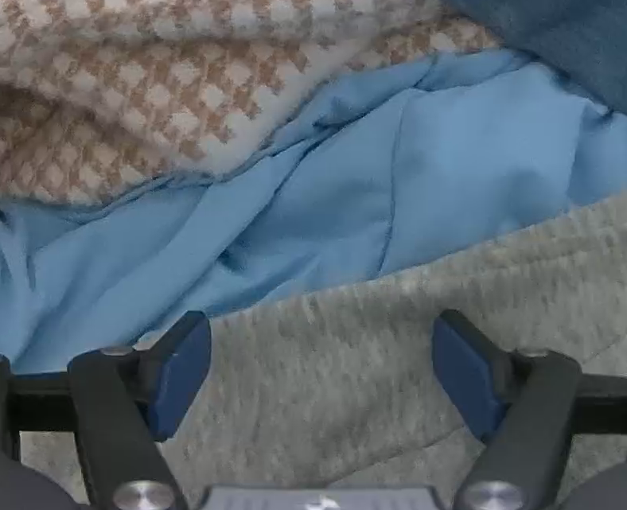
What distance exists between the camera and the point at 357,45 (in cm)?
18.8

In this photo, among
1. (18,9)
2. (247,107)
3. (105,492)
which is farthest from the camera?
(247,107)

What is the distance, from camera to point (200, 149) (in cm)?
19.3

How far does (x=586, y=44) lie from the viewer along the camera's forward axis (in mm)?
172

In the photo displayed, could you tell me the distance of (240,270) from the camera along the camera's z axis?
19.3 centimetres

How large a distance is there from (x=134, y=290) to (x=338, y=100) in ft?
0.308

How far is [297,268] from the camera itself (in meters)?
0.188

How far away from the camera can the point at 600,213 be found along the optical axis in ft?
0.453

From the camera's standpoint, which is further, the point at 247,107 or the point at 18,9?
the point at 247,107

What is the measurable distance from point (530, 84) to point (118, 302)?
0.154m

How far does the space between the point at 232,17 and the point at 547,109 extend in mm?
101

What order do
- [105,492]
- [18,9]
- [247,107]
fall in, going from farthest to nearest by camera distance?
[247,107]
[18,9]
[105,492]

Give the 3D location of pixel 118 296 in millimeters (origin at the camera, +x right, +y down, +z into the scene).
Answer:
(-66, 15, 196)

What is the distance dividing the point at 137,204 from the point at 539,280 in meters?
0.140

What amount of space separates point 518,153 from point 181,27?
0.108 metres

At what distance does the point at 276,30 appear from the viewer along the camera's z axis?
0.574 ft

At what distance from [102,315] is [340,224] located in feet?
0.287

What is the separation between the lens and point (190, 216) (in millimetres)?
202

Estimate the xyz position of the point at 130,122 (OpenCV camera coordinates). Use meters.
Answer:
(-0.062, -0.043, 0.189)

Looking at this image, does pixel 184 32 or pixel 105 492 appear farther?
pixel 184 32

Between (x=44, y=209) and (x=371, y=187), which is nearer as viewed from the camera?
(x=371, y=187)

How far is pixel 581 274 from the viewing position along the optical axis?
0.449 feet

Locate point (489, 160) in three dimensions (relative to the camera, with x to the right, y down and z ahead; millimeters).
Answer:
(51, -27, 166)
